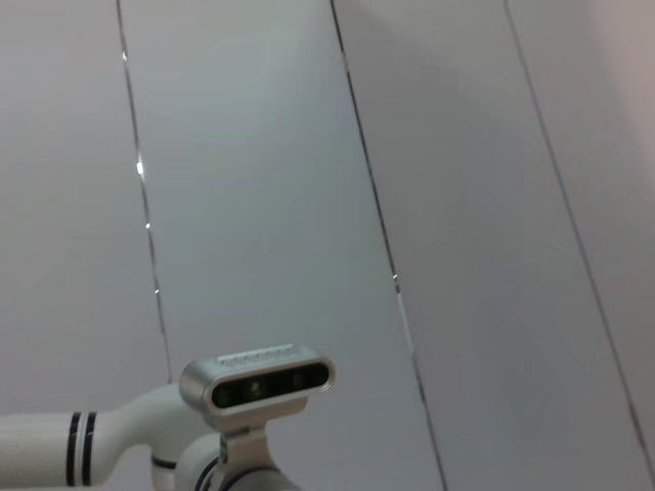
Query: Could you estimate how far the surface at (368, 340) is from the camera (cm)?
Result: Roughly 101.8 centimeters.
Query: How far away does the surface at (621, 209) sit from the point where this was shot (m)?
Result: Estimated at 0.673 meters.
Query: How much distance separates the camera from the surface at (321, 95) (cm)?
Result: It's 111.1 centimeters away.
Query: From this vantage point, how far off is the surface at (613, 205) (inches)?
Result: Roughly 26.8 inches from the viewpoint.
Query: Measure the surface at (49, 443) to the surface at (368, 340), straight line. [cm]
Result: About 60.7 centimeters apart.
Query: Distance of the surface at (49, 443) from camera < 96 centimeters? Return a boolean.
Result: true
